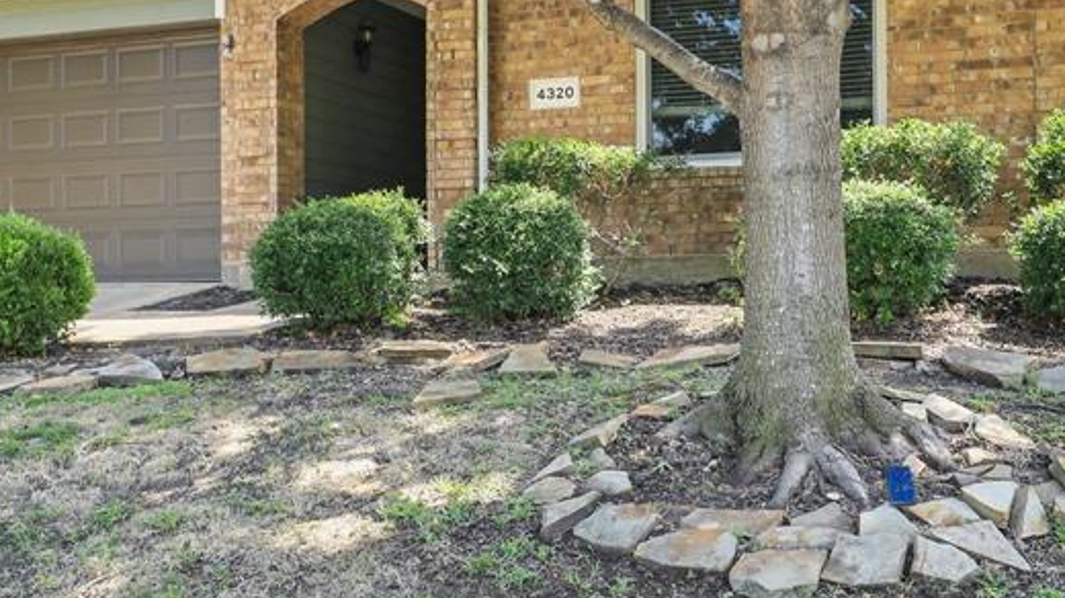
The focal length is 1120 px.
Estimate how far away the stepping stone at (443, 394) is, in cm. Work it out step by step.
Opposite edges: (415, 398), (482, 389)
Real size ≈ 31.9 cm
Size in the image = √((482 - 415)² + (398 - 389)²) = 68 px
Depth = focal length · real size / size in the image = 1120 · 31.9 / 68 = 525.4 cm
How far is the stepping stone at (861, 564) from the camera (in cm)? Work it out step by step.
Opposite edges: (826, 562), (907, 562)
Real size ≈ 23.7 cm
Size in the image = 907 - 826 = 81 px
Depth = focal length · real size / size in the image = 1120 · 23.7 / 81 = 327.7 cm
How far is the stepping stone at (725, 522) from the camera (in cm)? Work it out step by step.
Opposite edges: (679, 522), (781, 525)
Real size ≈ 32.2 cm
Size in the image = √((781 - 679)² + (525 - 522)²) = 102 px
Depth = focal length · real size / size in the image = 1120 · 32.2 / 102 = 353.6 cm
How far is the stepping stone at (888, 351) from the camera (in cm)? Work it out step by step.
Opposite edges: (852, 347), (925, 351)
Real size ≈ 38.2 cm
Size in the image = √((925 - 852)² + (351 - 347)²) = 73 px
Depth = focal length · real size / size in the image = 1120 · 38.2 / 73 = 586.1 cm
